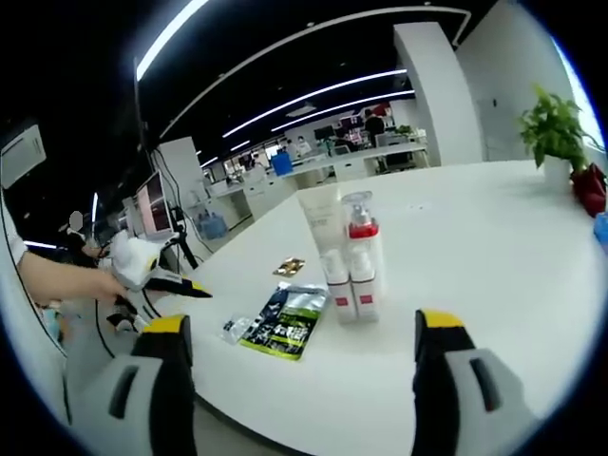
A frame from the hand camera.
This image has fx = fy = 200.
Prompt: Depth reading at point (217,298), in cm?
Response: about 41.3 cm

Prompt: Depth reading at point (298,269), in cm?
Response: about 43.8 cm

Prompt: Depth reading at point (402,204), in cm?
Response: about 57.8 cm

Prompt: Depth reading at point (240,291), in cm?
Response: about 41.9 cm

